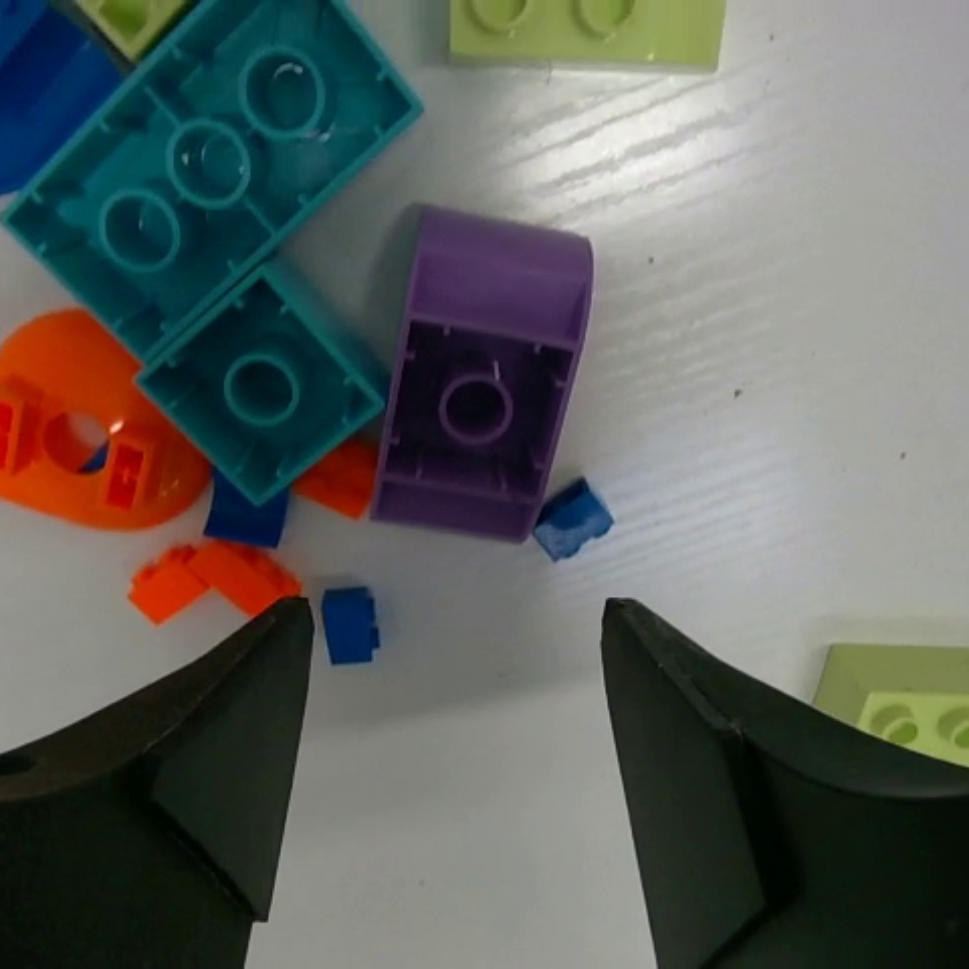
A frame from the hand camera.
Question: What about the legos @ (223, 192), within 10 centimetres of the jaw tips? Return a boolean.
Answer: True

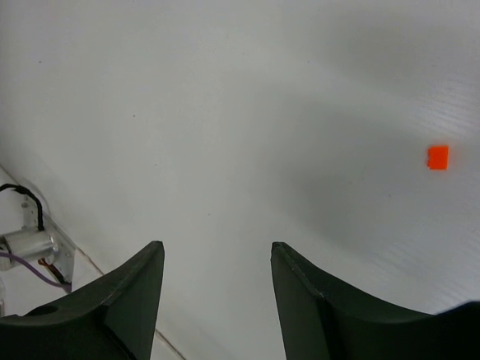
Question: What about the unsorted orange brick @ (438, 156), within 40 centimetres of the jaw tips? Return a boolean.
Answer: True

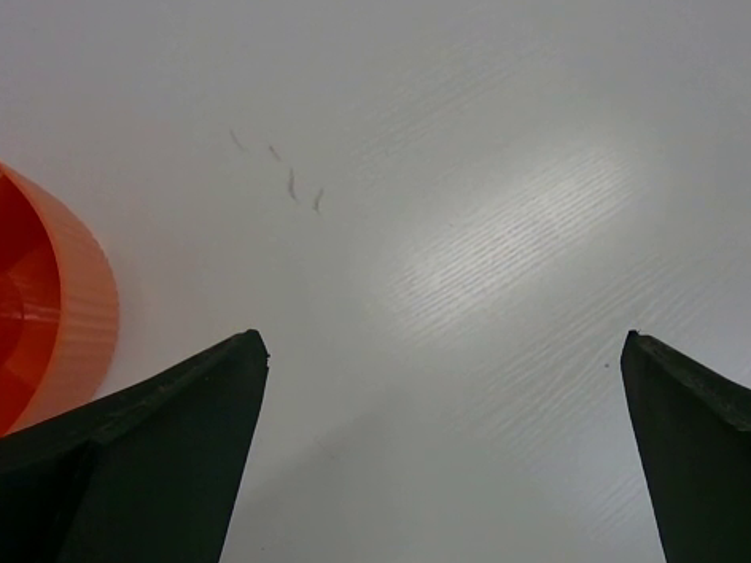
Question: What about the orange bowl @ (34, 322), within 20 centimetres of the jaw tips? Return a boolean.
Answer: False

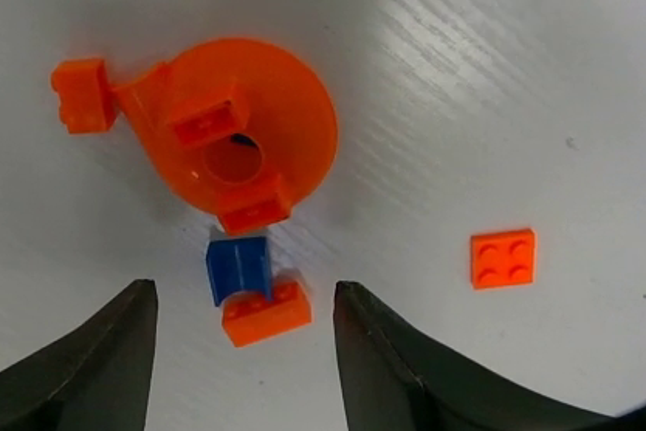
Question: What about the flat orange four-stud plate @ (502, 259), within 16 centimetres of the jaw tips? Return a boolean.
Answer: True

